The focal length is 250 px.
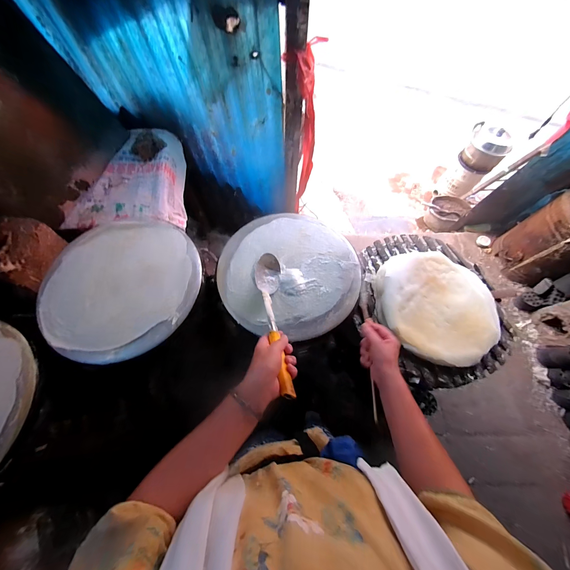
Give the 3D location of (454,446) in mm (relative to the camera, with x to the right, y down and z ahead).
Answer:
(902, 858, 1308)

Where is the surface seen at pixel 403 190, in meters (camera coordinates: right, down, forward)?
(1.121, -0.896, 2.337)

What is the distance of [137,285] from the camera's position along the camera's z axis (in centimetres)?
58.8

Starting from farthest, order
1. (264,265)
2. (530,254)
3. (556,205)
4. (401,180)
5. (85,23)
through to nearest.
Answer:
1. (401,180)
2. (530,254)
3. (556,205)
4. (85,23)
5. (264,265)

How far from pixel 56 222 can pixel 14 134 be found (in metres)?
0.26

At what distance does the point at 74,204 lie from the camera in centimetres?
87.1

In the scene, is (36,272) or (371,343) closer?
(371,343)

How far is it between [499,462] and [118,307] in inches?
69.87

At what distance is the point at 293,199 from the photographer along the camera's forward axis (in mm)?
1408

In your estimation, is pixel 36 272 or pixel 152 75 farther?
pixel 152 75

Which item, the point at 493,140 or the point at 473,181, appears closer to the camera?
the point at 493,140

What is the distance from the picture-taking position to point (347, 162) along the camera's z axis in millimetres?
2421

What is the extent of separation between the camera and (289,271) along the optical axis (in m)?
0.64

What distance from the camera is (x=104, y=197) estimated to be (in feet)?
2.92

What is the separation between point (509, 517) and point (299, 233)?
68.20 inches

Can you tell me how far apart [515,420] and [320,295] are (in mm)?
1460

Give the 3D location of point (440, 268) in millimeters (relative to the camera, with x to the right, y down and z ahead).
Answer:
(488, -53, 772)

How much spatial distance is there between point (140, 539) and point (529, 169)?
1.94 m

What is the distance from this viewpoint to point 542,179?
1.33 meters

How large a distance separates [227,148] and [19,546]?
1.38 metres

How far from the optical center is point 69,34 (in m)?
0.78

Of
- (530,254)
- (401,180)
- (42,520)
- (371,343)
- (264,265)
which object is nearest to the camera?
(371,343)

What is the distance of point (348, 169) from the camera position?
94.00 inches
